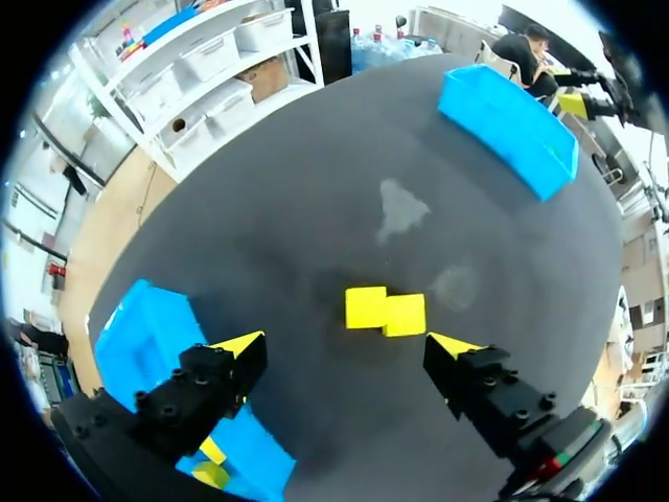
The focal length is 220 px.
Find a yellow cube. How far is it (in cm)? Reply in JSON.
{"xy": [366, 302], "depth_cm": 16.6}
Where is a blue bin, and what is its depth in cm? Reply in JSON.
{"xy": [479, 99], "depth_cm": 19.6}
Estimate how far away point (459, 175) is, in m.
0.23
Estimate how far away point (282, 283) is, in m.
0.20
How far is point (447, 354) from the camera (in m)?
0.08
